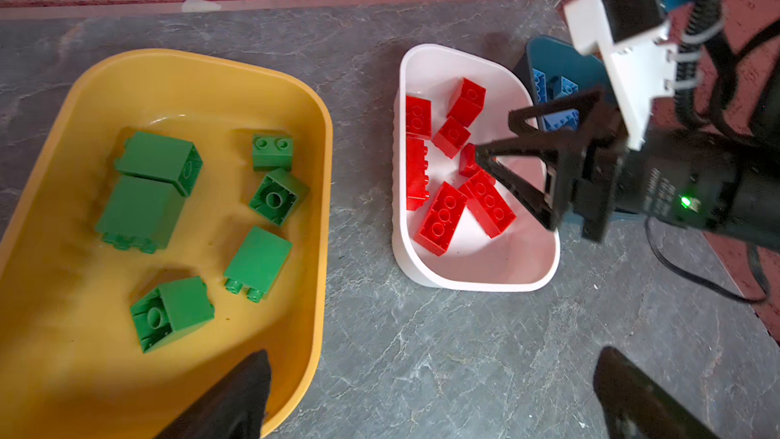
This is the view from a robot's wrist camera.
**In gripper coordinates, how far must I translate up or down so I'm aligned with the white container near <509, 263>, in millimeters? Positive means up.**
-148

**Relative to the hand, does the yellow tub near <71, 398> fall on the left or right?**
left

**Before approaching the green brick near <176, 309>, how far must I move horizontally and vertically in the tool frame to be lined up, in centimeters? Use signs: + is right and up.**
-16.6, -8.1

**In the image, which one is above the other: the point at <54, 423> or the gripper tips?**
the gripper tips

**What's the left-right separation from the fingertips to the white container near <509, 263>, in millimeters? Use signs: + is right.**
87

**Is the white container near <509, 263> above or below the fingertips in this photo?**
above

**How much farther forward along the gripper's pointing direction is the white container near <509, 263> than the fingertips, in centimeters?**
21.8

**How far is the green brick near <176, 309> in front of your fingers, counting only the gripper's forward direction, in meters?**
0.099

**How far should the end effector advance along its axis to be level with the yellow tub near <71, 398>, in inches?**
2.6

